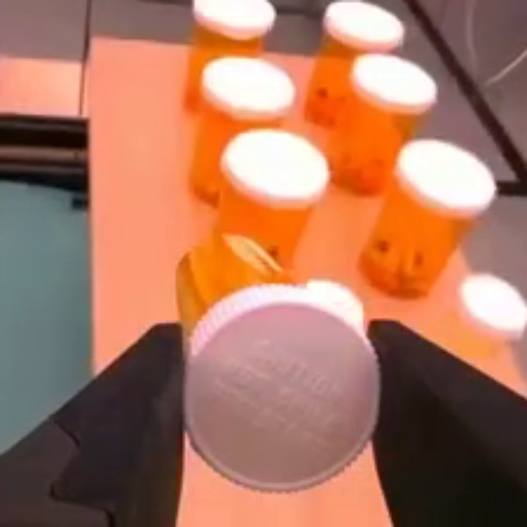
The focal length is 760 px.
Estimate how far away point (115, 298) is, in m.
0.341
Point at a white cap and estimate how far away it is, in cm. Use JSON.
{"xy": [275, 167], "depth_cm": 32.8}
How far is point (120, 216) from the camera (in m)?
0.380
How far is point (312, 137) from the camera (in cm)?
45.7
